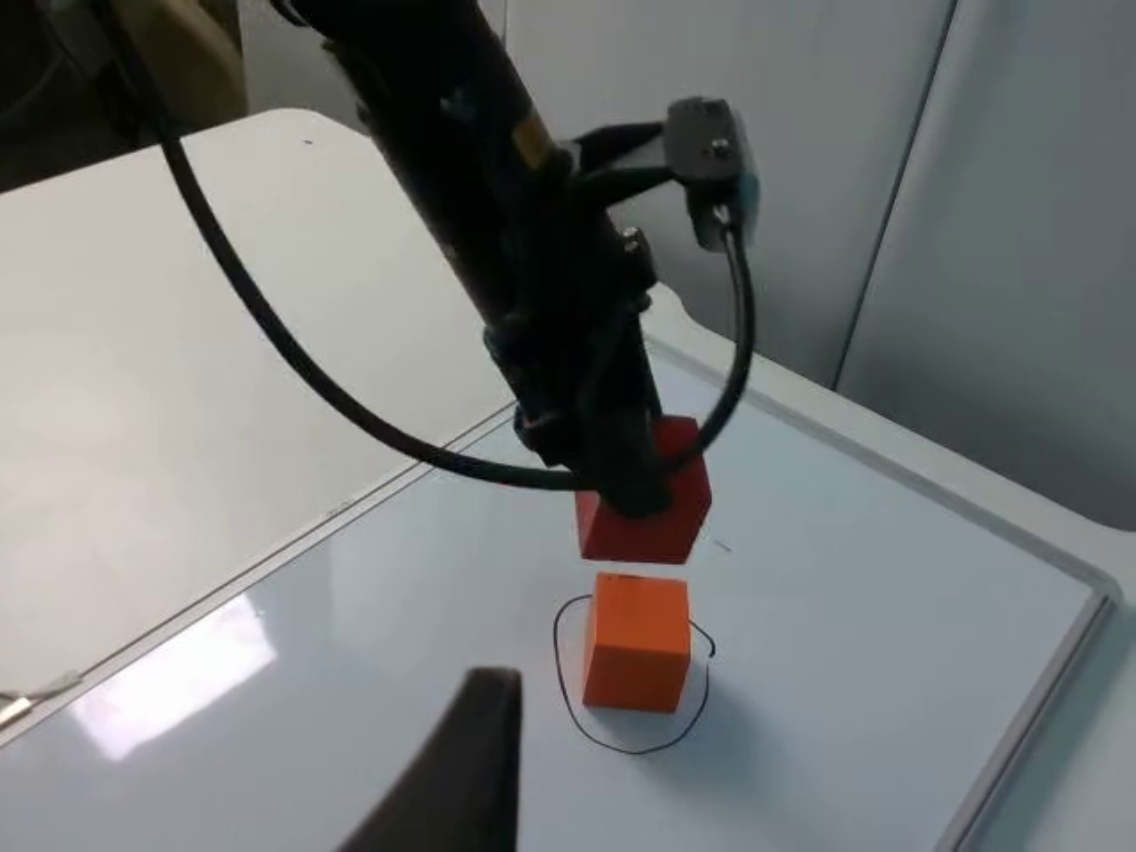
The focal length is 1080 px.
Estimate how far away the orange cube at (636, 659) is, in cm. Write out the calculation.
True span ~ 6.9 cm
Edge pixels: (632, 709), (644, 577)
Apparent span = sqrt((644 - 632)**2 + (709 - 577)**2) = 133 px
Depth = focal length * true span / apparent span = 1080 * 6.9 / 133 = 56.0 cm
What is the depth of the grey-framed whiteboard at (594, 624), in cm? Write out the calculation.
True span ~ 51.8 cm
Edge pixels: (189, 624), (1097, 624)
Apparent span = 1097 - 189 = 908 px
Depth = focal length * true span / apparent span = 1080 * 51.8 / 908 = 61.6 cm
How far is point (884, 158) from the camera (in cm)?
77.6
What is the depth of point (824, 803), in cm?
53.5
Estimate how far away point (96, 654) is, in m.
0.569
